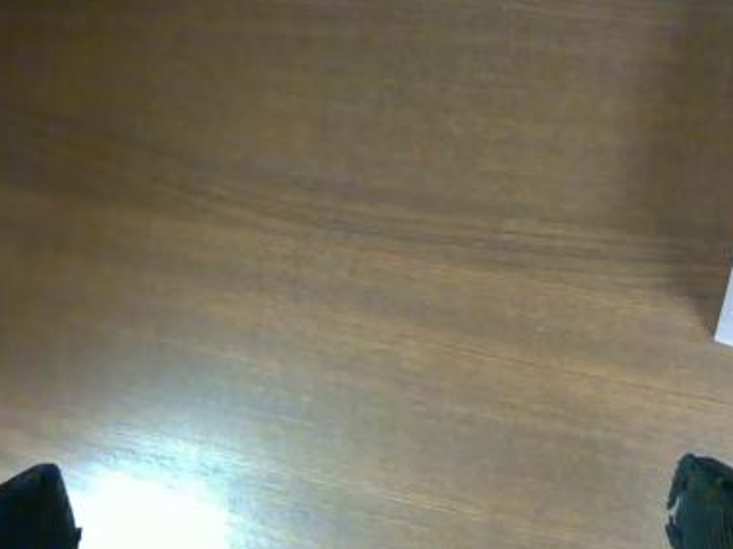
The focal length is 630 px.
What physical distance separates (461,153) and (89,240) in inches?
12.26

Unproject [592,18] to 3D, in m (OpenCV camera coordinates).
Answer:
(0.150, -0.170, 0.410)

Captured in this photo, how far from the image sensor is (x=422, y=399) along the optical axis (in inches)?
17.19

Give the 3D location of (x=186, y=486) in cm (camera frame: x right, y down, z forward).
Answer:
(-13.9, 16.4, 48.9)

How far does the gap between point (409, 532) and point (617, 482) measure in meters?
0.145

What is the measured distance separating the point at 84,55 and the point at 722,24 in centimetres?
48.3

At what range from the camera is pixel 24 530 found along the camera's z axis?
8.3cm

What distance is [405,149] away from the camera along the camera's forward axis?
445 millimetres

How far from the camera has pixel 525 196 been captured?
1.377ft

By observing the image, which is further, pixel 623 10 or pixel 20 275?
pixel 20 275

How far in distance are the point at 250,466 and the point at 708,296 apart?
1.115 feet

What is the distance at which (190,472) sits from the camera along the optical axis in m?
0.489

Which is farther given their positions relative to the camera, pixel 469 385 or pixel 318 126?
pixel 318 126

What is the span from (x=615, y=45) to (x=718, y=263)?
156 millimetres

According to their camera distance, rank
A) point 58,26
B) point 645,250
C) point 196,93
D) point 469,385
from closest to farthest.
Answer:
1. point 645,250
2. point 469,385
3. point 196,93
4. point 58,26

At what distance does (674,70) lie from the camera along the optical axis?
39.5 centimetres

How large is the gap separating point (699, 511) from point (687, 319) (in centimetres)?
33.9

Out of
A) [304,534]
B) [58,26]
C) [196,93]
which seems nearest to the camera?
[304,534]

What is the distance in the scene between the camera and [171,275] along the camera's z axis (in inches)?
19.61

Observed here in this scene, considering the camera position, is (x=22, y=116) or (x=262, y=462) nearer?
(x=262, y=462)

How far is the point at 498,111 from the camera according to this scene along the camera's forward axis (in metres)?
0.427

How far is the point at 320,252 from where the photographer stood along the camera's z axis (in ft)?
1.514

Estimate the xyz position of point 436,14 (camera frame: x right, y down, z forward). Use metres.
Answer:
(0.049, -0.184, 0.442)
